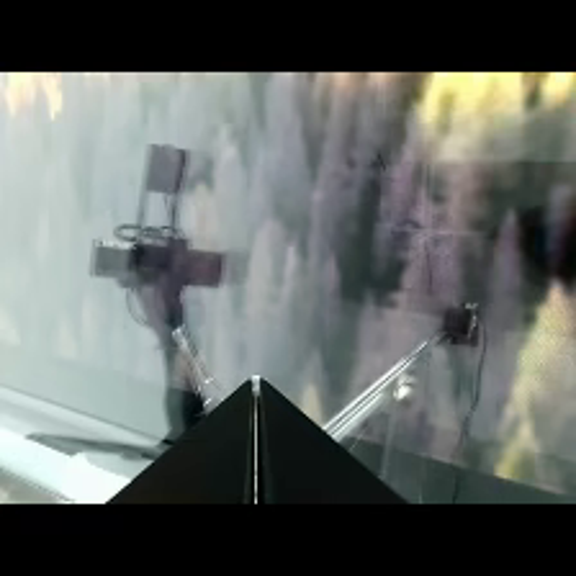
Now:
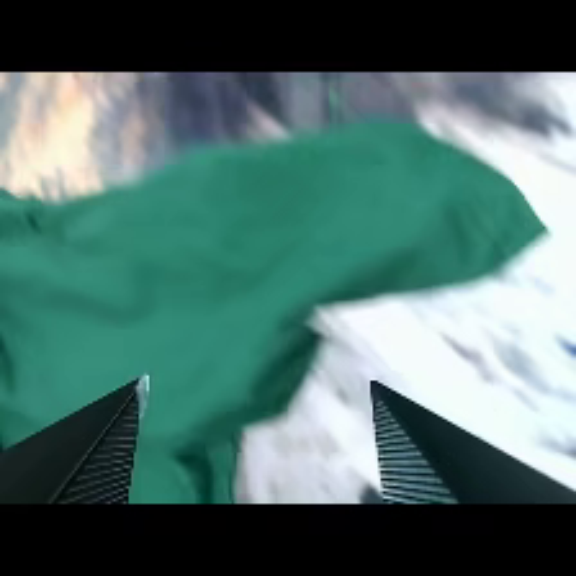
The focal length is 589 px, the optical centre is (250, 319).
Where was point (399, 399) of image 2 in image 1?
on the gripper
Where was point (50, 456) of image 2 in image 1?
on the gripper
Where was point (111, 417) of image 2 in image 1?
on the gripper
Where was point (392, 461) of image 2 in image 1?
on the gripper
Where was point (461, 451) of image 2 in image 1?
on the gripper
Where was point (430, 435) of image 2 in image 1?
on the gripper
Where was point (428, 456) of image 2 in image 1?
on the gripper
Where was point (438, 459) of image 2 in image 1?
on the gripper
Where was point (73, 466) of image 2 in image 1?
on the gripper
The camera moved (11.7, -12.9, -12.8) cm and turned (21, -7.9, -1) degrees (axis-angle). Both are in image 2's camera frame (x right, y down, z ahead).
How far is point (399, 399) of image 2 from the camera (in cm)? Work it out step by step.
Match in image 1: it moves with the camera, so can't triangulate
Estimated depth ≈ 15.2 cm
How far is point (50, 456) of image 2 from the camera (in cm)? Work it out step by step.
Match in image 1: it moves with the camera, so can't triangulate
Estimated depth ≈ 11.4 cm
